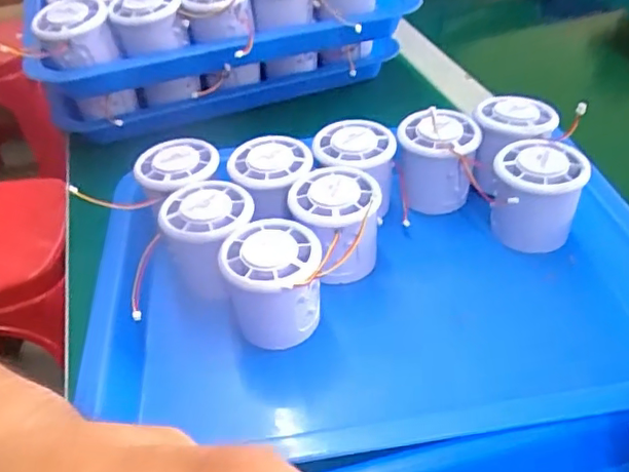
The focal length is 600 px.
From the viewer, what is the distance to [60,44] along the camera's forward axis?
0.45m

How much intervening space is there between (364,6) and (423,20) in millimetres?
302

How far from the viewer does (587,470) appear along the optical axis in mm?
270

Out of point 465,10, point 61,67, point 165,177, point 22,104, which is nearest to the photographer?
point 165,177

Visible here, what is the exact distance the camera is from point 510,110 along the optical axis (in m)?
0.42

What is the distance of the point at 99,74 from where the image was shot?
45.6 cm

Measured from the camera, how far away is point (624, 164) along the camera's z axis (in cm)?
149.8

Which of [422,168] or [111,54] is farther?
[111,54]

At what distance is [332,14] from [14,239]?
2.285 ft

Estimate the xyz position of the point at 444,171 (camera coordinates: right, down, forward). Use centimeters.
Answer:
(8.9, -4.4, 41.1)

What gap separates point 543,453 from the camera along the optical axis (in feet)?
0.90

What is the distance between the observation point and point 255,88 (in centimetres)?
54.7

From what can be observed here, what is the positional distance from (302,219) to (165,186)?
0.10 metres

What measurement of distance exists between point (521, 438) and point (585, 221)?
0.16 meters

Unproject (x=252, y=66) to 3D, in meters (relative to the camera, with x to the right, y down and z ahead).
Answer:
(-0.053, -0.146, 0.519)

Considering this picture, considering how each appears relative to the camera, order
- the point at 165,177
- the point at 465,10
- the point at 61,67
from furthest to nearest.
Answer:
the point at 465,10, the point at 61,67, the point at 165,177

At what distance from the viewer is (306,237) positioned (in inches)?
13.57

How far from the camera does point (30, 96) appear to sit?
1371 mm

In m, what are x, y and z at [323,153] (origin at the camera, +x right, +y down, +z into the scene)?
(0.006, -0.056, 0.408)

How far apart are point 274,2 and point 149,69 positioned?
0.12 meters

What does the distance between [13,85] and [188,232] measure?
1235 millimetres

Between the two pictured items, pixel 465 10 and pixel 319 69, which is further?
pixel 465 10

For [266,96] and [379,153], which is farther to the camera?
[266,96]
